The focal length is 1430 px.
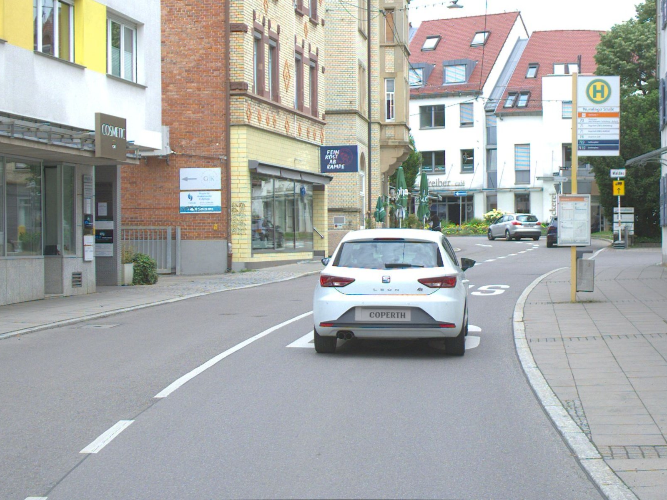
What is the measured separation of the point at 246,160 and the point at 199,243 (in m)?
2.67

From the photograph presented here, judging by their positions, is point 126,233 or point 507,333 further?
point 126,233

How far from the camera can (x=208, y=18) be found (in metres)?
39.9

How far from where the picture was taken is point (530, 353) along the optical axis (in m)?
16.8

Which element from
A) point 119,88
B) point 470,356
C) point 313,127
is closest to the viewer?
point 470,356

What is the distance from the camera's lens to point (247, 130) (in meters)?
39.7

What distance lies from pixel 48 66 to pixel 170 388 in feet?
45.6

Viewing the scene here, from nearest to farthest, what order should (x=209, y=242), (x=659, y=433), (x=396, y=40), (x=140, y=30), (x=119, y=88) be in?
(x=659, y=433)
(x=119, y=88)
(x=140, y=30)
(x=209, y=242)
(x=396, y=40)

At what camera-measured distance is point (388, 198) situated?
59.7m

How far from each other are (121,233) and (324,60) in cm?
1665

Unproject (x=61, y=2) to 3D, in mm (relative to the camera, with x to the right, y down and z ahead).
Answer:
(-5501, -4960, 28827)

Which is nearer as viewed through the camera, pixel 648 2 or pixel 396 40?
pixel 396 40

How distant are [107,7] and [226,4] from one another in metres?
11.4

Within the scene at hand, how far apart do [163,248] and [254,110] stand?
15.2ft

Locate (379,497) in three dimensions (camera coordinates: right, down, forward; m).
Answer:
(0.26, 1.41, 8.22)

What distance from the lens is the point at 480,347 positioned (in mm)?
17547

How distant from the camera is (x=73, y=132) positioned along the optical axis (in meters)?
25.4

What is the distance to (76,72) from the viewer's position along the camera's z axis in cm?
2715

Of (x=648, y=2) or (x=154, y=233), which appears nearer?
(x=154, y=233)

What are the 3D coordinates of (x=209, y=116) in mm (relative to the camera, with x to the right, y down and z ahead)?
(-3476, -3714, 39939)

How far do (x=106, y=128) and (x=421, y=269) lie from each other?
14.8m

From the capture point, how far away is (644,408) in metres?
11.9

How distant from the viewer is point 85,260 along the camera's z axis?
27.9 m
